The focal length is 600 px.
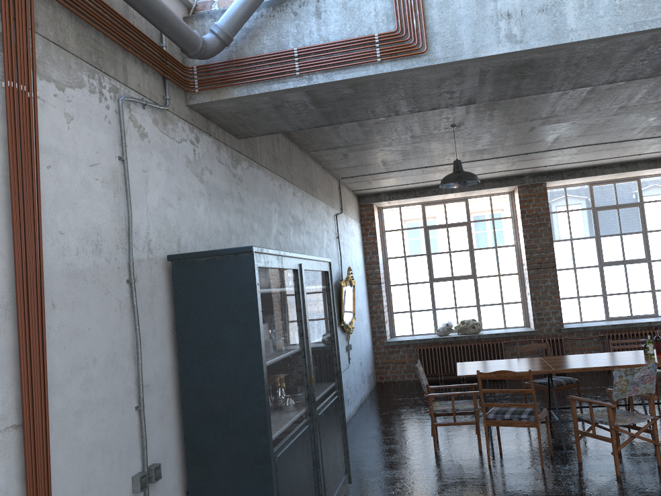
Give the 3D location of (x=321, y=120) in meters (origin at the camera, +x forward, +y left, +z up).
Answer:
(5.08, 0.08, 1.09)

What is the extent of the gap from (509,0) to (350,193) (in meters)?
7.74

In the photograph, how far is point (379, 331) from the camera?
40.5 ft

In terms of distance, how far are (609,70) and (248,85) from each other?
270 cm

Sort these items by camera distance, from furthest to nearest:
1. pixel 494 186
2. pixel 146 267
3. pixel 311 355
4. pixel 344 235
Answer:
pixel 494 186 > pixel 344 235 > pixel 311 355 > pixel 146 267

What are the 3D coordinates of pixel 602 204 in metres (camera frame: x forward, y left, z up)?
(12.31, -5.62, 0.90)

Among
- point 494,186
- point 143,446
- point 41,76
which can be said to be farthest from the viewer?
point 494,186

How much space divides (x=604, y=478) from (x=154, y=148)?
4.92 meters

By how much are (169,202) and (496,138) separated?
5.76 m

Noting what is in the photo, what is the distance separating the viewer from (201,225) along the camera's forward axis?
4.40 meters

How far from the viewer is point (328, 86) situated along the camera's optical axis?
424 cm

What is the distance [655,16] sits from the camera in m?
3.74

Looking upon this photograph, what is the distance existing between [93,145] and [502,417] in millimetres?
4912

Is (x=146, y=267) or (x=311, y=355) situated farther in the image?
(x=311, y=355)

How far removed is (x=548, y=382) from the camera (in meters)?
7.13

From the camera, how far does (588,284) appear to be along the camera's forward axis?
1229 centimetres

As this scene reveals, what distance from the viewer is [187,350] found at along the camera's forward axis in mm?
3695

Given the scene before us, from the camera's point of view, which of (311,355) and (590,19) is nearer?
(590,19)

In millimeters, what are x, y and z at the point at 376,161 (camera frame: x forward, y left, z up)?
(9235, -714, 1340)

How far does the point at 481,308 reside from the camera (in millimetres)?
12693

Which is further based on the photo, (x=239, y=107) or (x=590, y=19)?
(x=239, y=107)

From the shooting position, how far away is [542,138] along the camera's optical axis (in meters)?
8.72

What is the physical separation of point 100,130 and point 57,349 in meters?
1.21
